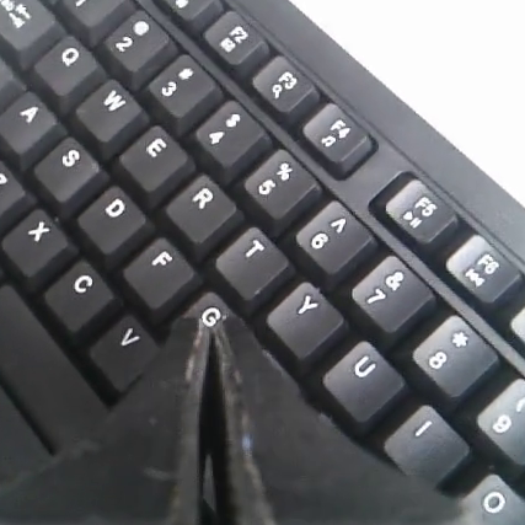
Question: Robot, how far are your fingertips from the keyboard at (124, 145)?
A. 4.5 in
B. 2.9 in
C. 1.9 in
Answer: B

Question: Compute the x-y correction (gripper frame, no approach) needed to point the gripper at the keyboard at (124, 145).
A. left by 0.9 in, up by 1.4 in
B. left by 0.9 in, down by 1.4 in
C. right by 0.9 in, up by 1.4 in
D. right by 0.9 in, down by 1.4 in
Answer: A

